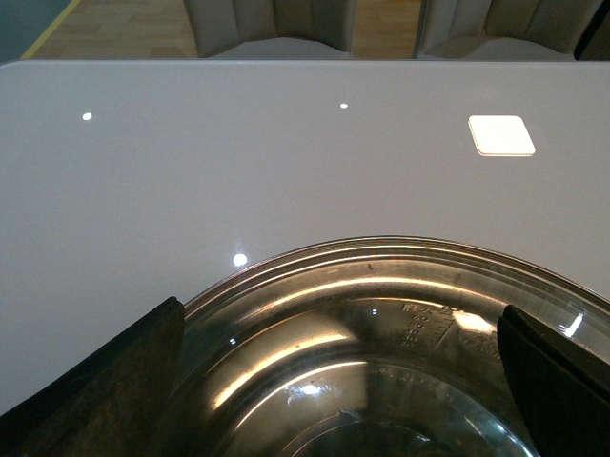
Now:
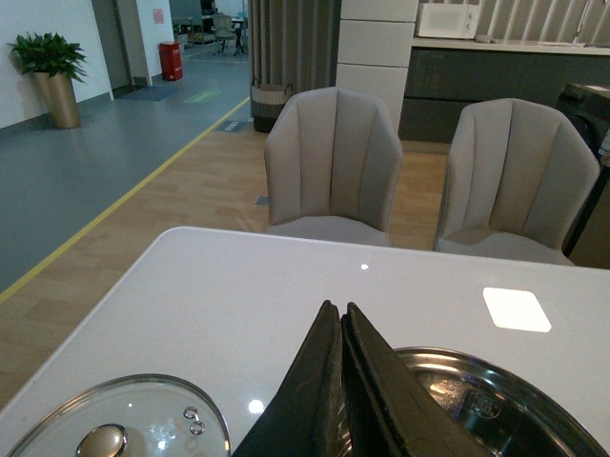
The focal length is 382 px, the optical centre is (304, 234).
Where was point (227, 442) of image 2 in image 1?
hidden
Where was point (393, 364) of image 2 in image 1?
on the gripper
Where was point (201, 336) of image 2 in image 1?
[31, 231]
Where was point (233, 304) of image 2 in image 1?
[87, 173]
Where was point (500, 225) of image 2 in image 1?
[499, 28]
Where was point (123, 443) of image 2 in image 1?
out of view
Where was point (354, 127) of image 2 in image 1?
out of view
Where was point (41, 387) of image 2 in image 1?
out of view
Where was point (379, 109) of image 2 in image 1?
out of view
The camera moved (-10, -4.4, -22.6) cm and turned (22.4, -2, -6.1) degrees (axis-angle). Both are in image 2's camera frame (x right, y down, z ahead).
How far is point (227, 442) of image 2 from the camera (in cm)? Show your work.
Same point in image 1: hidden, so can't triangulate
Depth ≈ 43.0 cm
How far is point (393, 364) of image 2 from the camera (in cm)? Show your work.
Same point in image 1: it moves with the camera, so can't triangulate
Depth ≈ 7.6 cm
